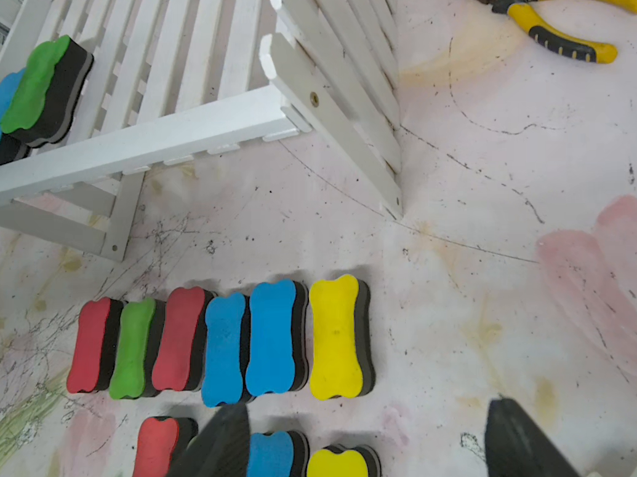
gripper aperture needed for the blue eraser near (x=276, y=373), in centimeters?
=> Roughly 4 cm
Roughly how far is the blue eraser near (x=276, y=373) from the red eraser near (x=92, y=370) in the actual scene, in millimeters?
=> Roughly 180 mm
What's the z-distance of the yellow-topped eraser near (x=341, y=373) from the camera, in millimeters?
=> Roughly 256 mm
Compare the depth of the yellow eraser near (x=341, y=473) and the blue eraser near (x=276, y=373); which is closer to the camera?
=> The yellow eraser
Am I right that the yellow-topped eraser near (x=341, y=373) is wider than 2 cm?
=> Yes
